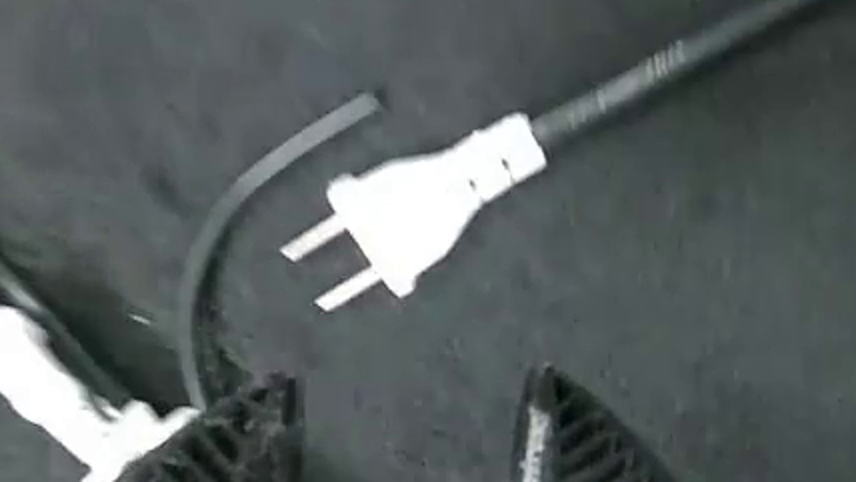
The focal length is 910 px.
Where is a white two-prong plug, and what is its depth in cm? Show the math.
Pixel: (415, 221)
Opposite edges: (398, 161), (434, 263)
Span in the image = √((434 - 398)² + (263 - 161)²) = 108 px
True span ≈ 2.2 cm
Depth = focal length · true span / span in the image = 910 · 2.2 / 108 = 18.5 cm
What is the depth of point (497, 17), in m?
0.171
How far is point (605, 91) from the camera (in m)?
0.173
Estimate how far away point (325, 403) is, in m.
0.198
